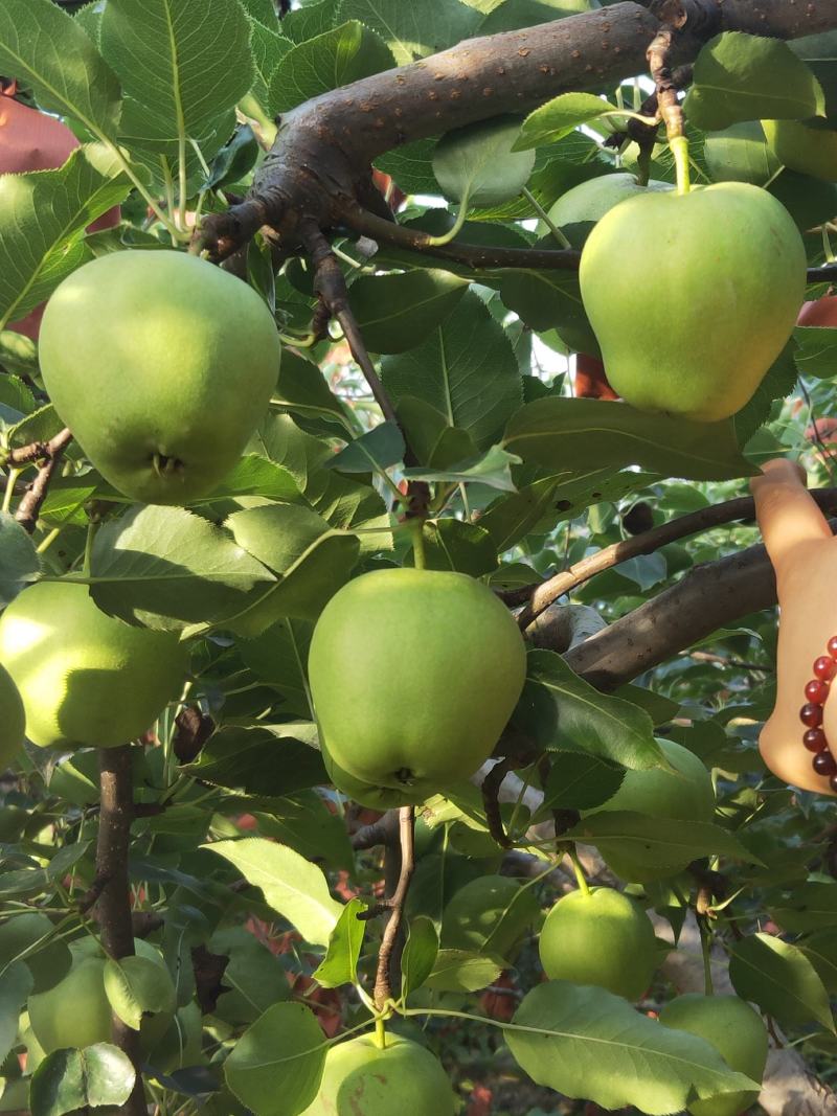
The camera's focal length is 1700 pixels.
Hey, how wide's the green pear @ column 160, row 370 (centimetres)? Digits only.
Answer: 7.6
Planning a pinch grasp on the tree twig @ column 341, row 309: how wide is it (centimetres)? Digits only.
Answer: 0.7
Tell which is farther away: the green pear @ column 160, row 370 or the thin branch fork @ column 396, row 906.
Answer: thin branch fork
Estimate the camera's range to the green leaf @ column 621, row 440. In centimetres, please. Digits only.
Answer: 58.4
